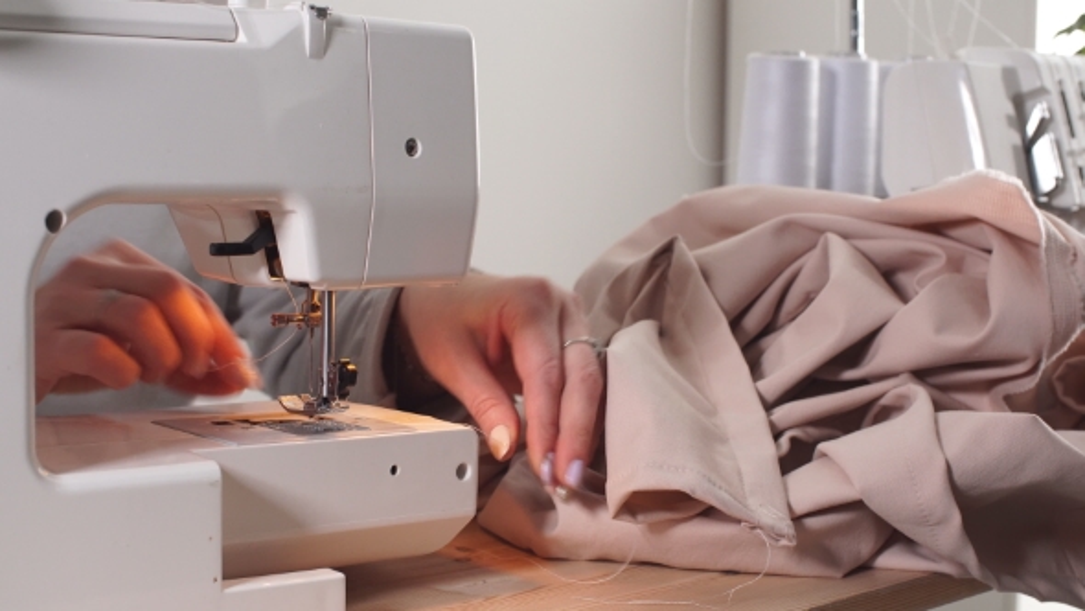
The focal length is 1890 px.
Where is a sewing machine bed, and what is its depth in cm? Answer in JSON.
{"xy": [293, 475], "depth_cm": 81.3}
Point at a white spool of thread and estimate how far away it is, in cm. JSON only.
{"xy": [848, 124], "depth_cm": 139.4}
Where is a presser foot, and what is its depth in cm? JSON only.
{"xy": [311, 405], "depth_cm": 87.2}
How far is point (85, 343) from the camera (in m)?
0.87
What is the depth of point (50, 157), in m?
0.77
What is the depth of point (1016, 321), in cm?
94.0
